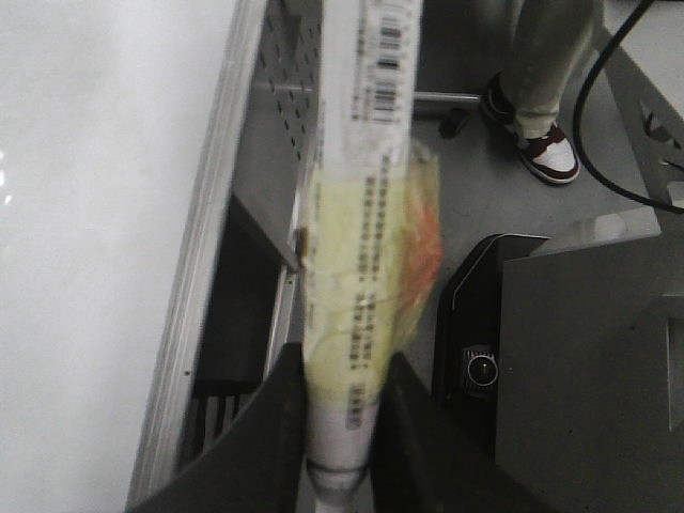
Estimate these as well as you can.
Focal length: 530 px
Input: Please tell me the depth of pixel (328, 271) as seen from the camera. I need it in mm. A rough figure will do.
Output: 91mm.
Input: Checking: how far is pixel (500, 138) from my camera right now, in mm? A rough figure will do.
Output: 1173mm.
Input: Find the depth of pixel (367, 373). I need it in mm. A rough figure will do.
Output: 97mm.
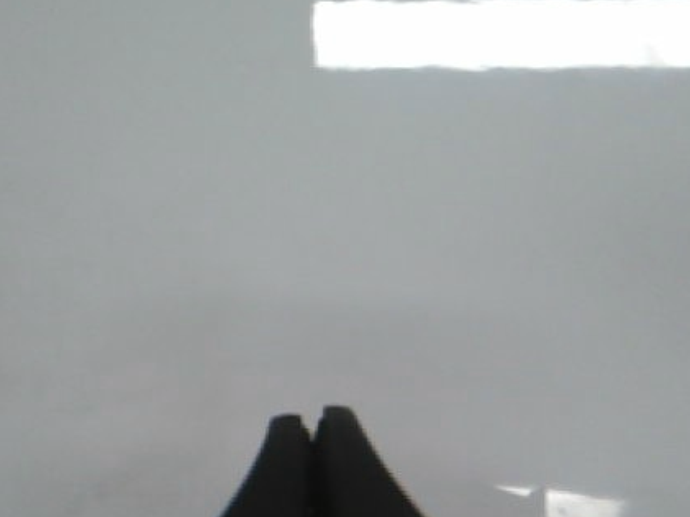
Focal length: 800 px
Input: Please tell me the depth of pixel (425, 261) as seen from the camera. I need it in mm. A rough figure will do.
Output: 289mm.
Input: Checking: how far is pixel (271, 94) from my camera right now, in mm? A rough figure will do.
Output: 306mm.
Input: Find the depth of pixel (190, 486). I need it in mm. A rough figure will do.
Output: 284mm.
